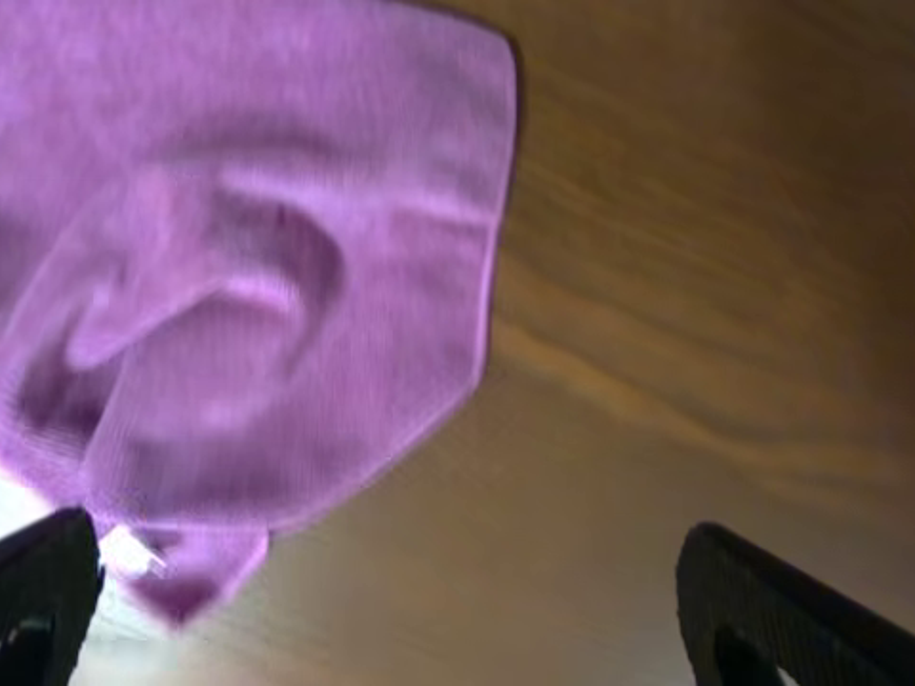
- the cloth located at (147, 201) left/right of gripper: left
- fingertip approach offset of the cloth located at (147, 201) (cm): 18.2
